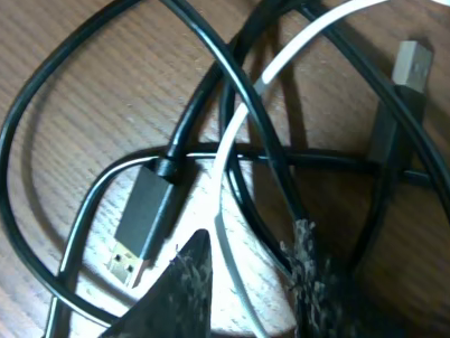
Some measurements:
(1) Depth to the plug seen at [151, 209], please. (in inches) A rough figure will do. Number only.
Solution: 4
